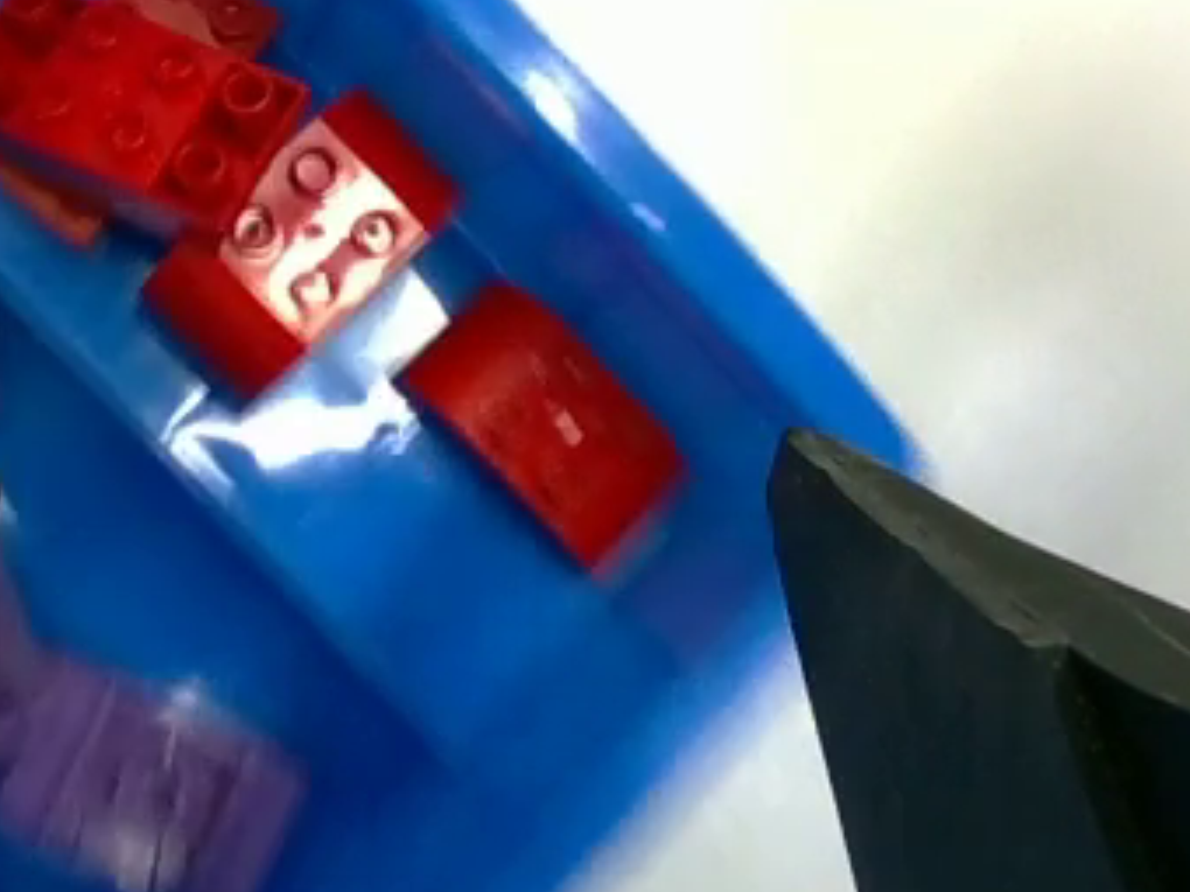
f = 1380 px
(1) need width of the red lego at (512, 383)
(Unit: centimeters)
Solution: 3 cm
(2) Tell me how long the red lego at (512, 383) is, end to end. (Unit: centimeters)
Solution: 6 cm
(3) Next, the distance between the red lego at (512, 383) and the blue tray at (295, 550). (Unit: centimeters)
Solution: 6 cm
